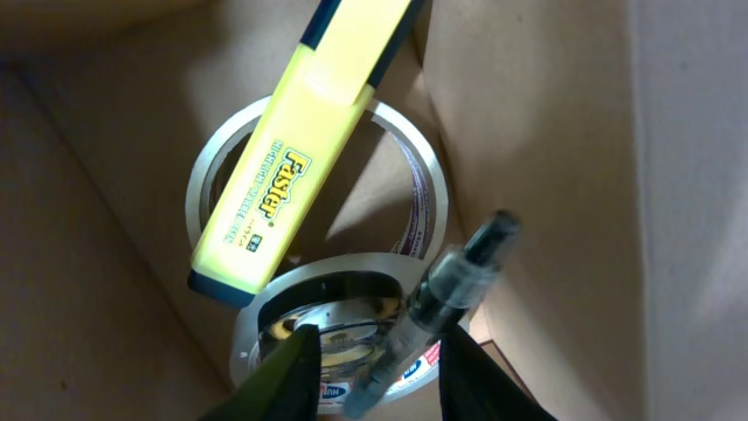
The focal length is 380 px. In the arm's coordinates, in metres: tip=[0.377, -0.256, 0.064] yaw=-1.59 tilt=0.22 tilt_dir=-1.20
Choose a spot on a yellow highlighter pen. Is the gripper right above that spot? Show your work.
Yellow highlighter pen: pixel (357, 30)
Where the gripper would land: (359, 294)
Error right in the image ≈ 0.001 m
Error up in the image ≈ 0.073 m
Image right, in the arm's axes = (cos(yaw), sin(yaw)) = (cos(-1.59), sin(-1.59)) = (-0.019, -1.000)
Image up, in the arm's axes = (-sin(yaw), cos(yaw)) = (1.000, -0.019)
Move = error right · image right + error up · image up = 0.001 · (-0.019, -1.000) + 0.073 · (1.000, -0.019) = (0.073, -0.002) m
New position = tip + move = (0.377, -0.256) + (0.073, -0.002) = (0.450, -0.258) m
Length of the move = √(0.073² + (-0.002)²) = 0.073 m
Lined up (within 0.02 m)? 0.073 ≥ 0.02, so no
